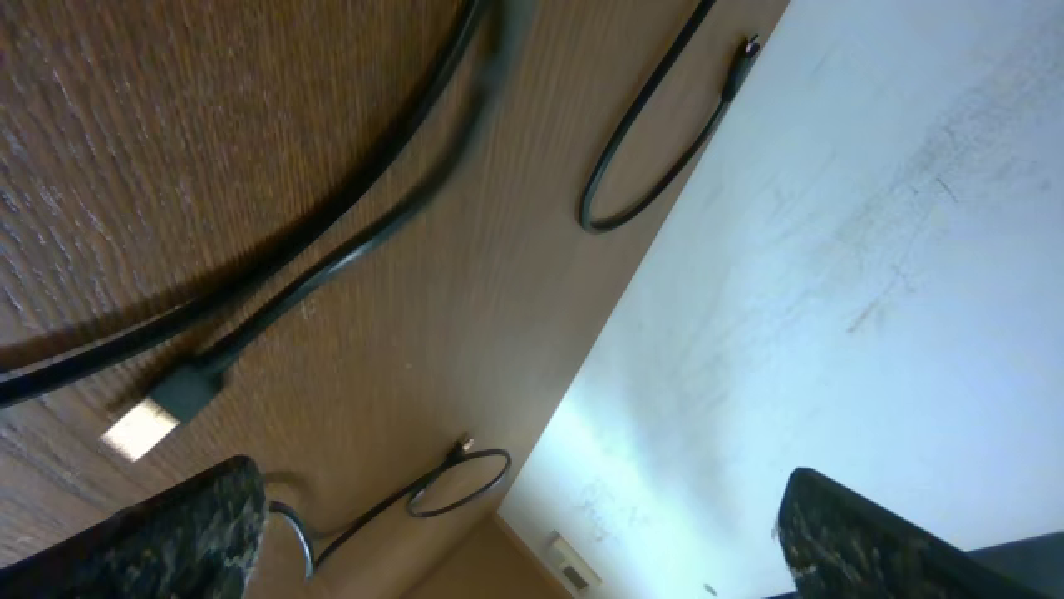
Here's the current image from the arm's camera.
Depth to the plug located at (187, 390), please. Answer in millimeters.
Somewhere near 167mm.

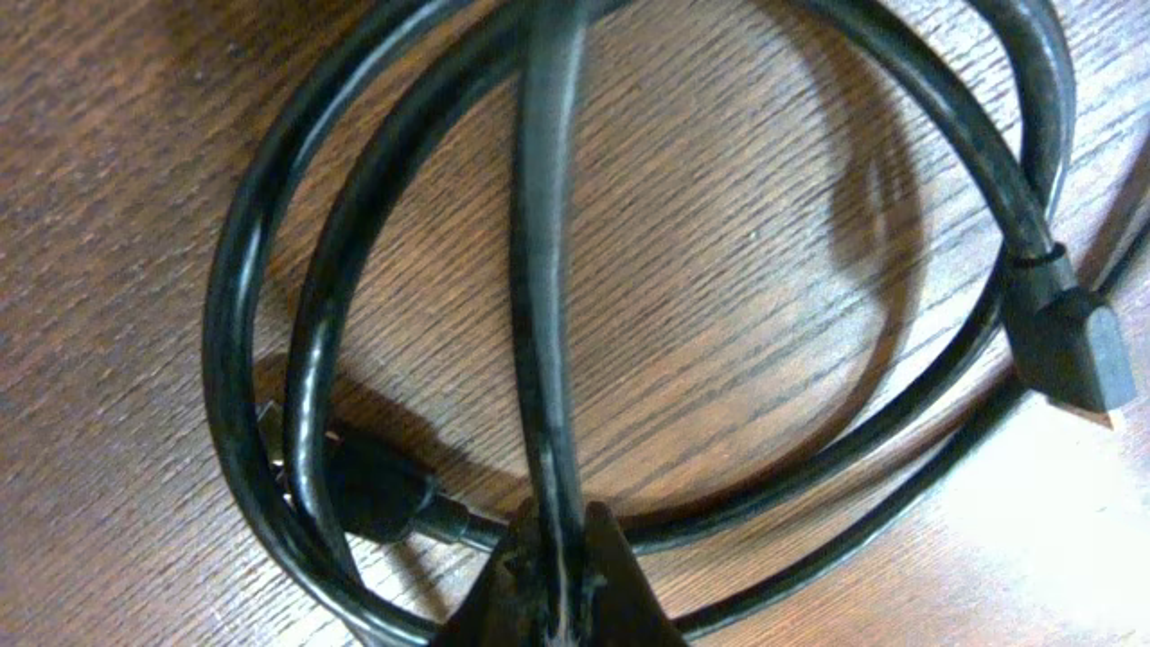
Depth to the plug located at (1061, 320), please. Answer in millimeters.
Somewhere near 91mm.

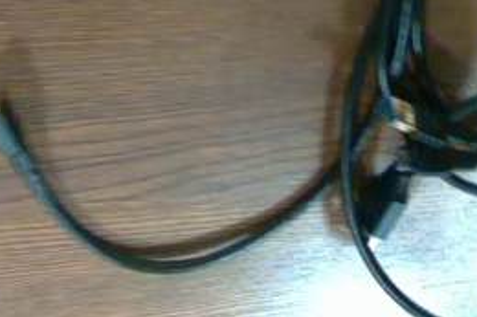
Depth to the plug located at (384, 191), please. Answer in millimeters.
Somewhere near 282mm.

